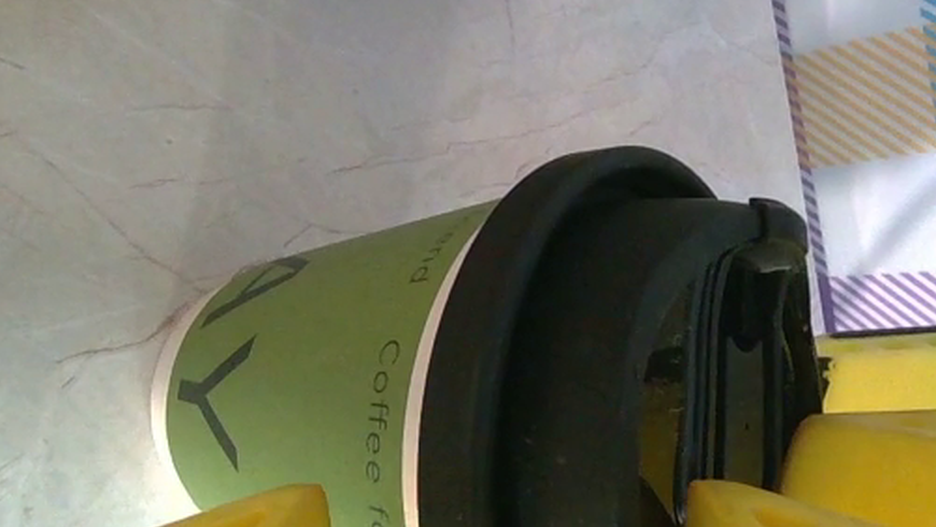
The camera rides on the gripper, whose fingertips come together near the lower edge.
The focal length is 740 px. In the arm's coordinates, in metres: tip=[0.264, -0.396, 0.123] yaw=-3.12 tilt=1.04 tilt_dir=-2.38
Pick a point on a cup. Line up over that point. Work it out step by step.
Cup: at (342, 393)
Where the gripper would land: (504, 523)
Error right in the image ≈ -0.004 m
Error up in the image ≈ 0.016 m
Image right, in the arm's axes = (cos(yaw), sin(yaw)) = (cos(-3.12), sin(-3.12)) = (-1.000, -0.022)
Image up, in the arm's axes = (-sin(yaw), cos(yaw)) = (0.022, -1.000)
Move = error right * image right + error up * image up = -0.004 * (-1.000, -0.022) + 0.016 * (0.022, -1.000) = (0.004, -0.016) m
Goal = tip + move = (0.264, -0.396) + (0.004, -0.016) = (0.268, -0.412) m
Distance to move = sqrt(0.004^2 + (-0.016)^2) = 0.016 m
Lined up already (within 0.02 m)? 0.016 < 0.02, so yes
